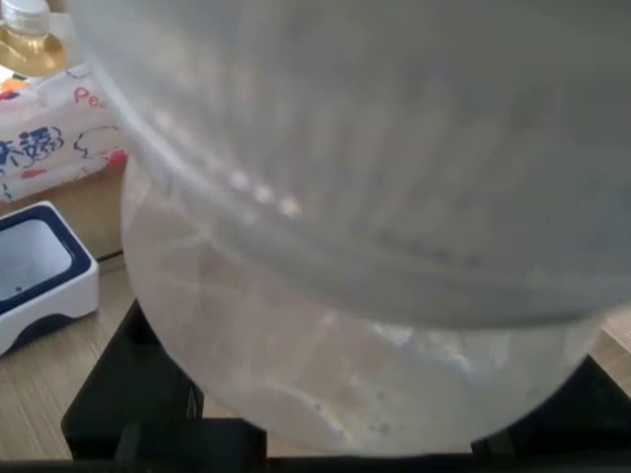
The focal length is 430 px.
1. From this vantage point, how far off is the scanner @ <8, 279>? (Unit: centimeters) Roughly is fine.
32 centimeters.
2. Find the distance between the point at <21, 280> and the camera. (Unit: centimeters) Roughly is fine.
32 centimeters.
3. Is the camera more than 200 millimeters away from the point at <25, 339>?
Yes.
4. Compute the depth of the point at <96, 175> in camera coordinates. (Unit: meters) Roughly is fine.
0.49 meters.
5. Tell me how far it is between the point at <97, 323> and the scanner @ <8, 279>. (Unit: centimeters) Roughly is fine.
9 centimeters.
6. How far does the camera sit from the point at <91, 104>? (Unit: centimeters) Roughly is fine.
42 centimeters.
